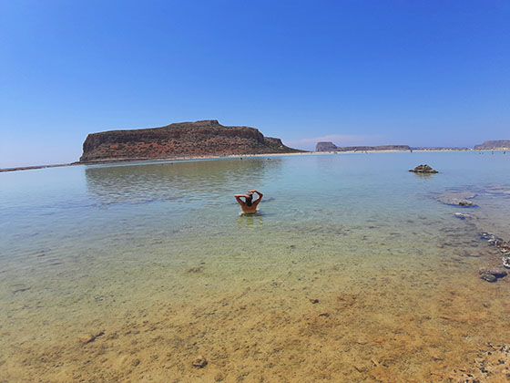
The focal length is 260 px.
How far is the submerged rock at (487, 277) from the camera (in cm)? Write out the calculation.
Edge pixels: (479, 272), (497, 280)
Real size ≈ 38.9 cm
Size in pixels = √((497 − 479)² + (280 − 272)²) = 20 px
Distance from the camera = focal length × real size / size in pixels = 260 × 38.9 / 20 = 505.7 cm
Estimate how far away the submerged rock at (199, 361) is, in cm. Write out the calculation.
Edge pixels: (191, 362), (208, 362)
Real size ≈ 21.9 cm
Size in pixels = 208 − 191 = 17 px
Distance from the camera = focal length × real size / size in pixels = 260 × 21.9 / 17 = 334.9 cm
